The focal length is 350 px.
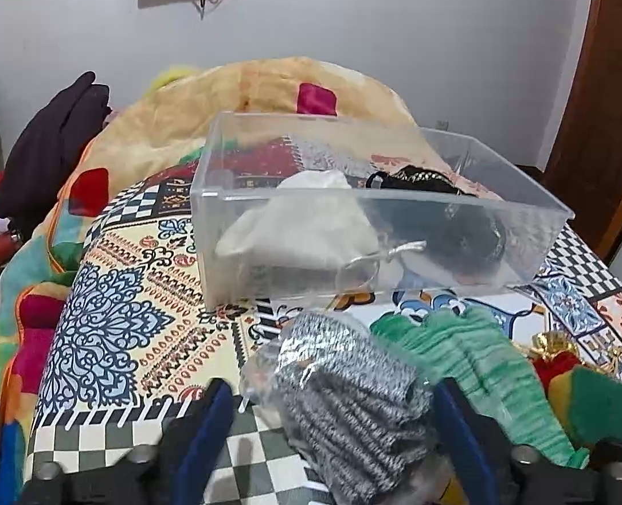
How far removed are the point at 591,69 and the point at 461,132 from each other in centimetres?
100.3

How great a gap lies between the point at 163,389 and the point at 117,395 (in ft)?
0.09

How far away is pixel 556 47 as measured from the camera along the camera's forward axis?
147.3cm

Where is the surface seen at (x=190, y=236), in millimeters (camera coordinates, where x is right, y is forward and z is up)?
(-94, 264, 14)

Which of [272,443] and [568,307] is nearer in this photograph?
[272,443]

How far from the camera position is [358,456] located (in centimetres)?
10.7

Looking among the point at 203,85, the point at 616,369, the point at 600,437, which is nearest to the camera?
the point at 600,437

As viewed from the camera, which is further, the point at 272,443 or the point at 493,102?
the point at 493,102

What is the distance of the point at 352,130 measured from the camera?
0.32 metres

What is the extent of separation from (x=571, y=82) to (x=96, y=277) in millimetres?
2478

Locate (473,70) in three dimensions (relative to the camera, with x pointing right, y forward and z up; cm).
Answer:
(82.5, 153.7, 98.8)

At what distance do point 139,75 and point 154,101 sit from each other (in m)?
0.80

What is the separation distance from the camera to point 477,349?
0.464ft

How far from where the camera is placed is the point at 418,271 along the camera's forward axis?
222mm

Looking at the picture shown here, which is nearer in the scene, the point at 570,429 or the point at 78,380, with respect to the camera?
the point at 570,429

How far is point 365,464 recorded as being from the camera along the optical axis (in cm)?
10.5

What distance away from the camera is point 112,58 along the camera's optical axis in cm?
113.4

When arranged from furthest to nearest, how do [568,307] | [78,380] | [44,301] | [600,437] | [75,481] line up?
[44,301], [568,307], [78,380], [600,437], [75,481]

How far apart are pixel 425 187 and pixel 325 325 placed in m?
0.16

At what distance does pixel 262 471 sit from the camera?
0.420ft

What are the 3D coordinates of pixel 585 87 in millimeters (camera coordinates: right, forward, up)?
(1608, 1472, 1072)

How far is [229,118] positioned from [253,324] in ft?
0.59

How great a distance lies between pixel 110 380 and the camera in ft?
0.51
